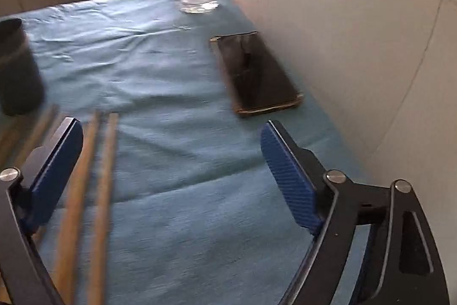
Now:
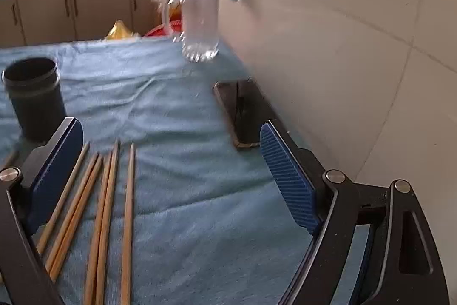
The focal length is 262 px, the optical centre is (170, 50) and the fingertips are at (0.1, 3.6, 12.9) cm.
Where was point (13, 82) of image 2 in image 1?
out of view
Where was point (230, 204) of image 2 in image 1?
[227, 189]
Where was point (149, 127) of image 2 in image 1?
[135, 92]
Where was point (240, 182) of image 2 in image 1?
[240, 160]
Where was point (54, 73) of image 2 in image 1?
[19, 38]
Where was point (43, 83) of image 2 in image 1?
[8, 48]
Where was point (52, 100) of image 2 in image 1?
[24, 67]
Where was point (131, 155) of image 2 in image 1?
[111, 126]
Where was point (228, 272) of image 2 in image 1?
[220, 279]
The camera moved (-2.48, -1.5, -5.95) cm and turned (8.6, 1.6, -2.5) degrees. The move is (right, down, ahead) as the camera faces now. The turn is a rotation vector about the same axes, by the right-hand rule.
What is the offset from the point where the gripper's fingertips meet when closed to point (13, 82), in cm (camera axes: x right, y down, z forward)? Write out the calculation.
In image 1: out of view, so can't triangulate
Depth by eye ≈ 28.6 cm
Right of the camera ≈ -19.9 cm
Down from the camera ≈ 4.0 cm
Offset = (right, down, depth) - fingertips = (-19.9, 4.0, 28.6) - (0.1, 3.6, 12.9) = (-20.0, 0.4, 15.7) cm
Between the fingers? no
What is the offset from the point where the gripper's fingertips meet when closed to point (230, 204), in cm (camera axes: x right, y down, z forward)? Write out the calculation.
In image 1: (227, 189)
Lens distortion: too large to triangulate
Depth by eye ≈ 23.6 cm
Right of the camera ≈ 6.3 cm
Down from the camera ≈ 16.2 cm
Offset = (right, down, depth) - fingertips = (6.3, 16.2, 23.6) - (0.1, 3.6, 12.9) = (6.2, 12.6, 10.7) cm
Between the fingers? no
